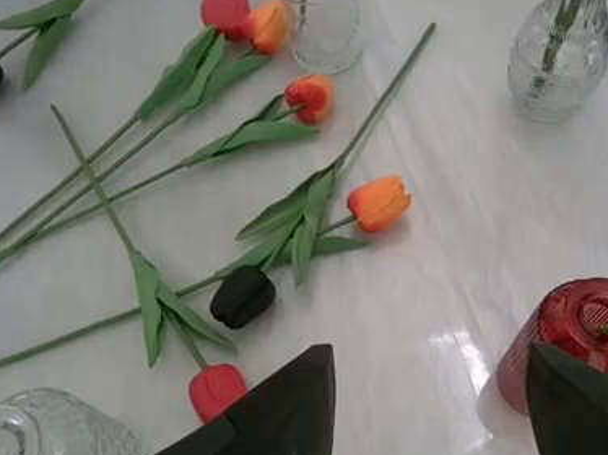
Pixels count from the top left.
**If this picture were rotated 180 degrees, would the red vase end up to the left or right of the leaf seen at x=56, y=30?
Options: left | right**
left

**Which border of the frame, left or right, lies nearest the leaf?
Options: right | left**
left

